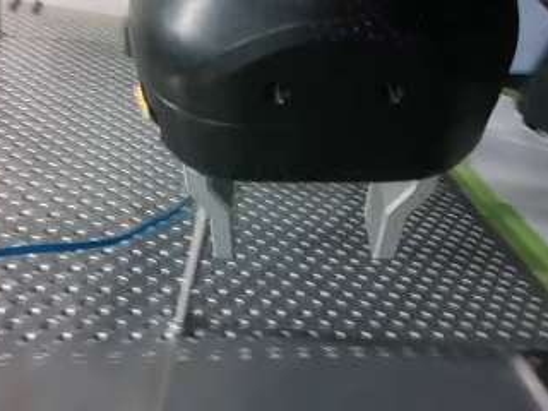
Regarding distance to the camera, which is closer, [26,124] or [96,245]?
[96,245]

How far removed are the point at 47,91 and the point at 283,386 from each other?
41.7cm

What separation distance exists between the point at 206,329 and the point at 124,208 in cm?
14.0

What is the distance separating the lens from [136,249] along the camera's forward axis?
0.39 metres

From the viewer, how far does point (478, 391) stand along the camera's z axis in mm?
352

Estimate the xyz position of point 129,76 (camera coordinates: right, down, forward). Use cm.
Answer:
(-17.7, -15.8, 64.2)

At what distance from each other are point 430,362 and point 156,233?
22.4cm

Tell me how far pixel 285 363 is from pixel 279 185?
0.22m

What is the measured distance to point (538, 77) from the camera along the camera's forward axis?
94.5 centimetres

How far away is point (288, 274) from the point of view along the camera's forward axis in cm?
40.6

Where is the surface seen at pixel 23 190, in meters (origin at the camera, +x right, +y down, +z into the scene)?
(-0.199, -0.011, 0.411)

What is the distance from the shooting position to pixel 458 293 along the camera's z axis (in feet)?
1.43

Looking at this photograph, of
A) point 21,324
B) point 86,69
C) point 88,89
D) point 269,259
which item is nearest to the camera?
point 21,324

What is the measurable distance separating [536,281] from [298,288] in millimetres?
237

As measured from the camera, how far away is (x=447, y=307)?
41.7 centimetres

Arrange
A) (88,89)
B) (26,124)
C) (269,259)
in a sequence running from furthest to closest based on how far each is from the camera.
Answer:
(88,89) → (26,124) → (269,259)

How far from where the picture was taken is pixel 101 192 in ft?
1.42

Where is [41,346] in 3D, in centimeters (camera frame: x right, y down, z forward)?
(-13.5, 8.2, 29.9)

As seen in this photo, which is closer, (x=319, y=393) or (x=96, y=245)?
(x=319, y=393)

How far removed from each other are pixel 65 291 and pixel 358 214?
0.28 meters

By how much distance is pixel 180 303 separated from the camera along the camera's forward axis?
0.32 meters

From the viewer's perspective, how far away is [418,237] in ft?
1.62

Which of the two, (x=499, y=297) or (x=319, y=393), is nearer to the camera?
(x=319, y=393)
